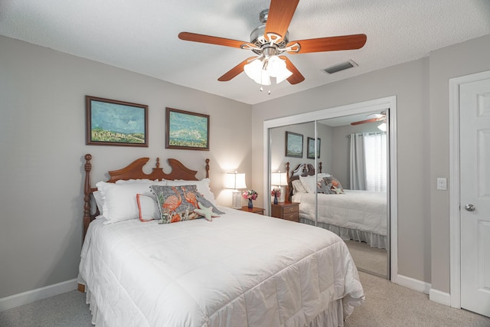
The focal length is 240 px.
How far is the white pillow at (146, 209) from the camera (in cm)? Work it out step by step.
Opposite edges: (147, 194), (147, 221)
Real size ≈ 27.2 cm
Apparent size = 221 − 194 = 27 px
Distance = focal length × real size ÷ apparent size = 240 × 27.2 ÷ 27 = 241.8 cm
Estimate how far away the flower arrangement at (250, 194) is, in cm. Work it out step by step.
Opposite edges: (242, 194), (257, 196)
Real size ≈ 24.5 cm
Apparent size = √((257 − 242)² + (196 − 194)²) = 15 px
Distance = focal length × real size ÷ apparent size = 240 × 24.5 ÷ 15 = 392.0 cm
